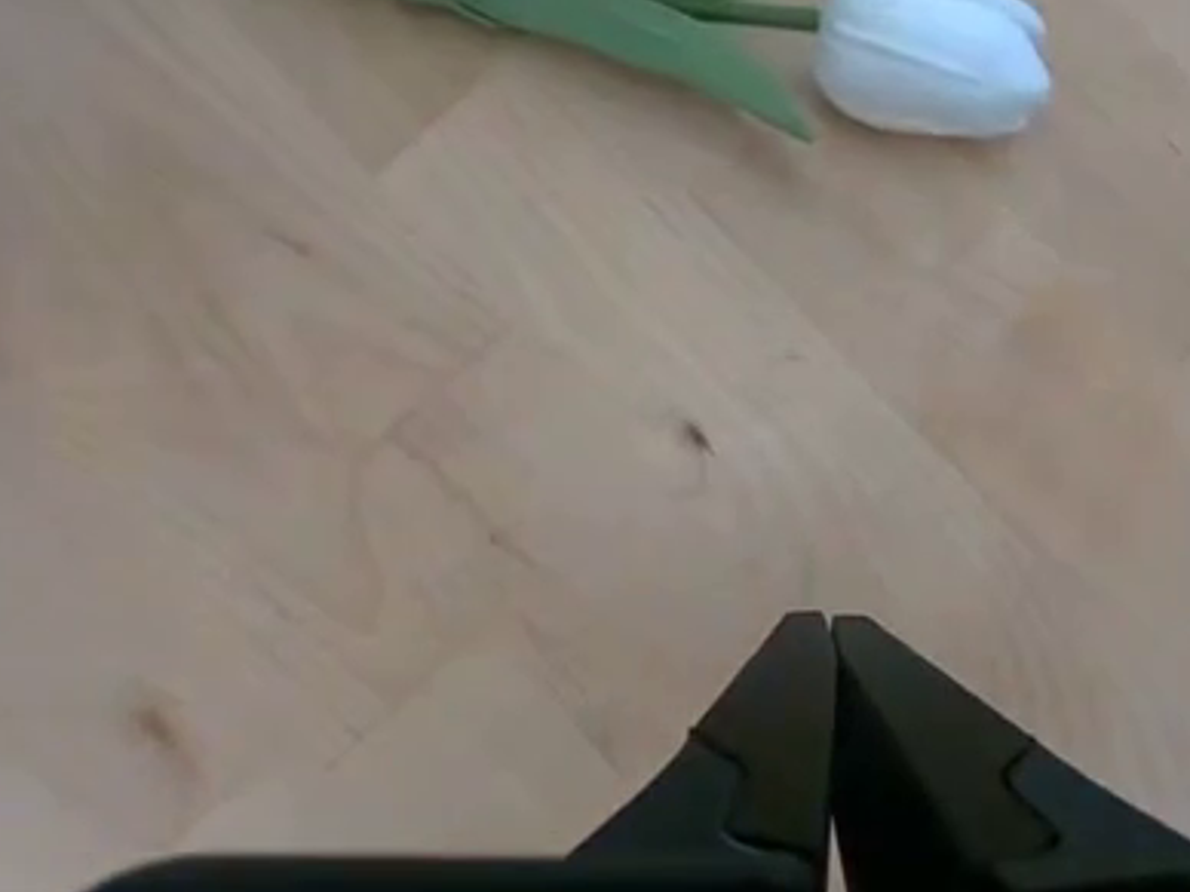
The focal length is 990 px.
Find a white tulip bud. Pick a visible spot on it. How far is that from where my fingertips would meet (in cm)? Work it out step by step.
Where the fingertips would meet: pixel (837, 648), depth ≈ 10.9 cm
White tulip bud: pixel (936, 44), depth ≈ 18.6 cm
Forward = object depth − fingertip depth = 18.6 − 10.9 = 7.7 cm
Right of the fingertips ≈ 2.6 cm
Down from the fingertips ≈ -10.1 cm
Straight-line distance = √(forward² + right² + down²) = √(7.7² + 2.6² + (-10.1)²) = 13.0 cm
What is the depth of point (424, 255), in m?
0.215
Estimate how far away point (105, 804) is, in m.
0.208
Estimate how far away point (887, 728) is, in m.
0.077
